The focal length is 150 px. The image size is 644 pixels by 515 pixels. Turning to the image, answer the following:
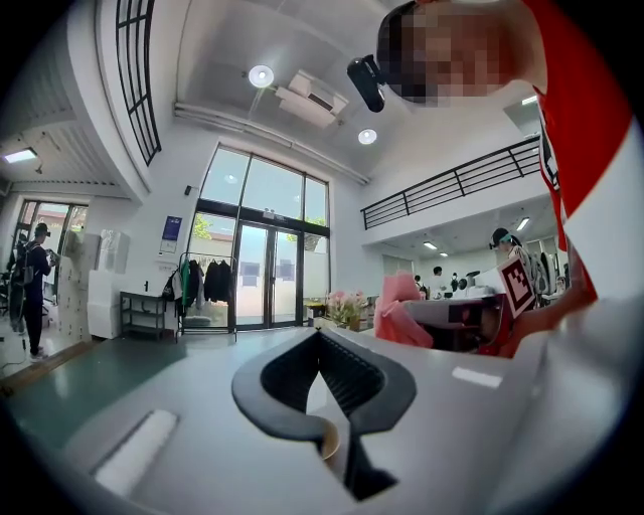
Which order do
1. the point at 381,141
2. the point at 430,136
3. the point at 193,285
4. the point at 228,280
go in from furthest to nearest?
1. the point at 381,141
2. the point at 430,136
3. the point at 228,280
4. the point at 193,285

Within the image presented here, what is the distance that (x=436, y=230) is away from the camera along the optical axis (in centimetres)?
379.0

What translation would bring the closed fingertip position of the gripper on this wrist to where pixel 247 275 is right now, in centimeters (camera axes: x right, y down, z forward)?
(-151.2, 40.3, 298.2)

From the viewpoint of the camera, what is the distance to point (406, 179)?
3.899m

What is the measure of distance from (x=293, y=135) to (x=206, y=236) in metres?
3.669

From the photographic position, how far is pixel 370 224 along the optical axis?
491.7 centimetres

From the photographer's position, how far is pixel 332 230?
445.5 centimetres

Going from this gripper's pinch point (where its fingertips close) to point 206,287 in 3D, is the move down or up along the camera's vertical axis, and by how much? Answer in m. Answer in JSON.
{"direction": "down", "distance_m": 0.538}

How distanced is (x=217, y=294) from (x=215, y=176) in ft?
8.674

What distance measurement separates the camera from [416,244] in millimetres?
5133

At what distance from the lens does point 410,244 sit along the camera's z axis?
518.3cm

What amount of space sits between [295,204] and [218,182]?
2.026 metres

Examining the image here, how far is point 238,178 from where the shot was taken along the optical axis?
129.08 inches

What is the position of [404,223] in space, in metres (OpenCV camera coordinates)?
(2.457, -0.854, 3.930)

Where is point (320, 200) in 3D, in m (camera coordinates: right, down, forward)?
(0.107, -1.686, 4.660)

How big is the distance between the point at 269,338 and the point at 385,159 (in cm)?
611.7

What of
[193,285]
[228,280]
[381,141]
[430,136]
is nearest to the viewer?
[193,285]

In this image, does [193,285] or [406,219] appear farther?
[406,219]

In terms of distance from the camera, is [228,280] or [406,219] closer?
[228,280]

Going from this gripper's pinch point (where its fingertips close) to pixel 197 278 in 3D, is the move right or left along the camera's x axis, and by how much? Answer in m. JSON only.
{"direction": "left", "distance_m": 1.974}

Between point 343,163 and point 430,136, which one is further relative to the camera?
point 343,163

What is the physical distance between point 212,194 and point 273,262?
6.762 feet

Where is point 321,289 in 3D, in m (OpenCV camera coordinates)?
(0.119, 0.969, 4.107)

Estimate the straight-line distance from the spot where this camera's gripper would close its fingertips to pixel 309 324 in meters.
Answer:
3.924

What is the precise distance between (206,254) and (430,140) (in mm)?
6337

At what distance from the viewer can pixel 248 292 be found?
9.975ft

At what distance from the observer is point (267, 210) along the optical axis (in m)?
3.569
